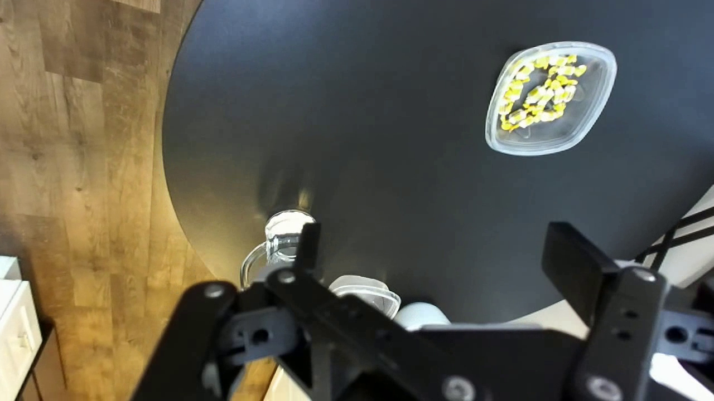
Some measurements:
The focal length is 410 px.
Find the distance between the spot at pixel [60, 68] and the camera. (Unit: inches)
43.9in
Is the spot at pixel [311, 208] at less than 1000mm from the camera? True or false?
True
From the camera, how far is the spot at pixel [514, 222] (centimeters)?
81.3cm
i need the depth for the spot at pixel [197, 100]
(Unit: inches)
21.3in
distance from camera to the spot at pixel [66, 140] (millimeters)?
1233mm
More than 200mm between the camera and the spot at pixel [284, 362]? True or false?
False
